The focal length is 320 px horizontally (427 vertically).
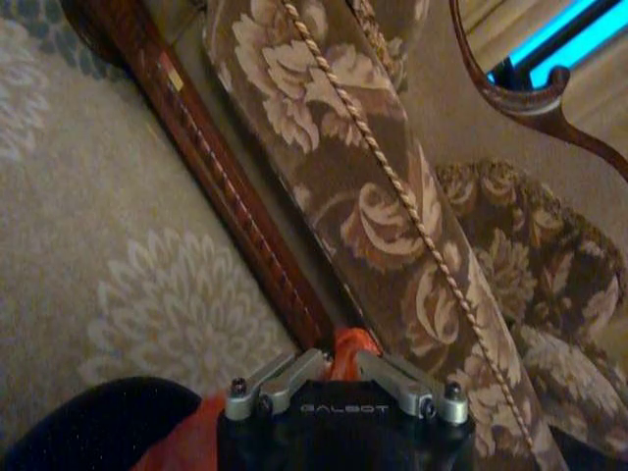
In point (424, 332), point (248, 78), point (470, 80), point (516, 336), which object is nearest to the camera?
point (248, 78)

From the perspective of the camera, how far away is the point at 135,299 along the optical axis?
55.8cm

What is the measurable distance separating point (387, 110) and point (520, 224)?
0.872 metres

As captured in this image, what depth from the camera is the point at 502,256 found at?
1146 mm

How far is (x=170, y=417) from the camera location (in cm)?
30.2

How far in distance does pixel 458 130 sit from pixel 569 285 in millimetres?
610

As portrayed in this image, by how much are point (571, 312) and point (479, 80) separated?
780 mm

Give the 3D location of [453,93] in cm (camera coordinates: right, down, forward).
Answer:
(54.5, -43.5, 127.7)

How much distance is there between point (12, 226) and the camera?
446 millimetres

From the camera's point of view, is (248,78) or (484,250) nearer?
(248,78)

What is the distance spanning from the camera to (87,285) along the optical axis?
0.501 meters

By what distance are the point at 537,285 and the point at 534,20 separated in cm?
113.3

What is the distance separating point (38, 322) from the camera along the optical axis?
1.424 feet

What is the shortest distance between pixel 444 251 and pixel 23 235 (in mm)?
661

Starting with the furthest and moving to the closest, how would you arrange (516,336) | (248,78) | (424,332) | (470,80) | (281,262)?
(470,80)
(516,336)
(281,262)
(424,332)
(248,78)

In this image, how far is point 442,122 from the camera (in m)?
1.265

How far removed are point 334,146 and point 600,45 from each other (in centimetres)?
197.2

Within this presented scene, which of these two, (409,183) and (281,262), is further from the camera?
(281,262)

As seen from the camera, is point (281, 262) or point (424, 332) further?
point (281, 262)

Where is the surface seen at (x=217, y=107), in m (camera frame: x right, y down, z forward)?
(-0.197, -0.192, 0.624)

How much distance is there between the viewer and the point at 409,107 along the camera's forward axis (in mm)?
1235

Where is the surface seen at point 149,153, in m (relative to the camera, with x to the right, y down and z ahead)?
(-0.366, -0.139, 0.693)

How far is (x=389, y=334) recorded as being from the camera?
605 millimetres
